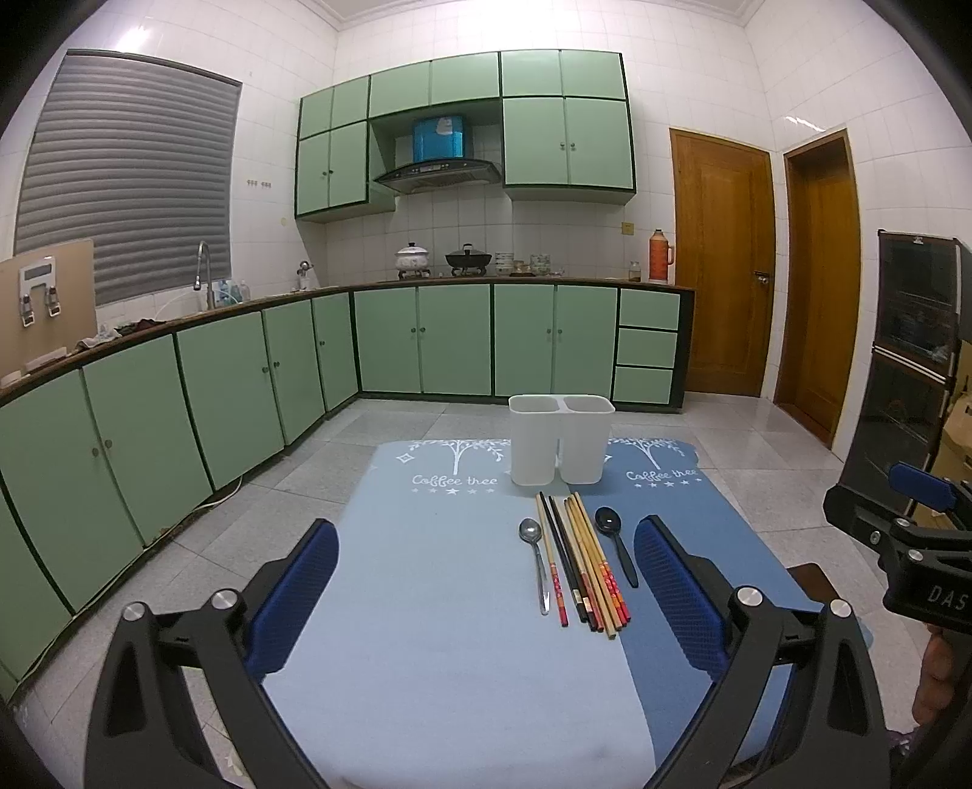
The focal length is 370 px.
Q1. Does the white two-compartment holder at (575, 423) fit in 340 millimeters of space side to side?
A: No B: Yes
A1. B

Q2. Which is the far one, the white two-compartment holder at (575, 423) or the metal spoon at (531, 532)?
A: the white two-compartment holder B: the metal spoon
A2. A

